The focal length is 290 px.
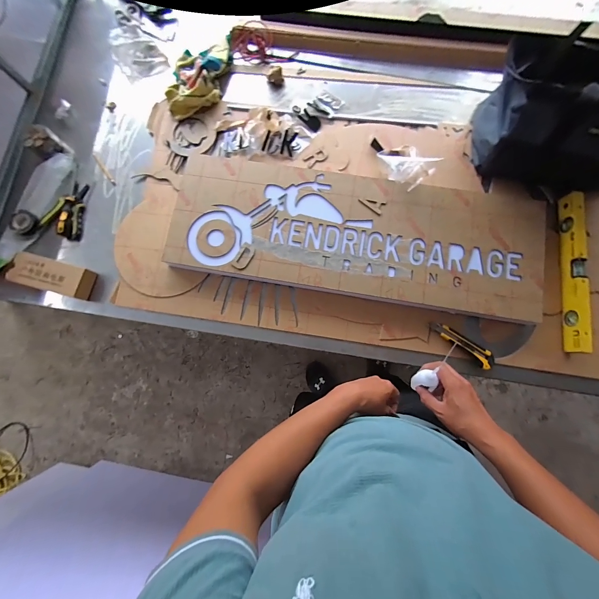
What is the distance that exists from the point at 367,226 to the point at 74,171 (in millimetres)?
832

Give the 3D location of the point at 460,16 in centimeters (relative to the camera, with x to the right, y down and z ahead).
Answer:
(46.0, -80.7, 82.7)

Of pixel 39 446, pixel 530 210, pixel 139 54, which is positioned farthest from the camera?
pixel 39 446

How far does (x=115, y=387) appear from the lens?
4.685 feet

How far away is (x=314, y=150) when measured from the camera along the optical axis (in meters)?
0.804

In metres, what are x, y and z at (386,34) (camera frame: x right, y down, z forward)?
(0.252, -0.765, 0.839)

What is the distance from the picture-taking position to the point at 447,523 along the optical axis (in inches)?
9.73

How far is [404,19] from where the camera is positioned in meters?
0.822

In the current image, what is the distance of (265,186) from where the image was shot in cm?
74.5

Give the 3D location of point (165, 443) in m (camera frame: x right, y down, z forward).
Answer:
(-0.651, 0.698, 1.406)

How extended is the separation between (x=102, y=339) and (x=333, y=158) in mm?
1441

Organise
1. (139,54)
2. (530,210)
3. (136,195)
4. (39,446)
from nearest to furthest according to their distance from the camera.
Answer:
(530,210) → (136,195) → (139,54) → (39,446)

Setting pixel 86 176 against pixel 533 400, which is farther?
pixel 533 400

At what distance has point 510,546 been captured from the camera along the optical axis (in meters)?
0.219

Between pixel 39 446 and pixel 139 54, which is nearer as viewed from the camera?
pixel 139 54

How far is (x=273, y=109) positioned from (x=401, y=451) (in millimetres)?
862

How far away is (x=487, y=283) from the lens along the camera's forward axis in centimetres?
68.2

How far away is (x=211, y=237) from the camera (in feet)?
2.403

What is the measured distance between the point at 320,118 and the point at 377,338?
0.633 metres

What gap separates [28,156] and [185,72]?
1.767 feet

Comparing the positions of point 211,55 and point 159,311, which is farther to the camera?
point 211,55

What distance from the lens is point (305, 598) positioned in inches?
7.26

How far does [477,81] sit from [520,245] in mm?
496
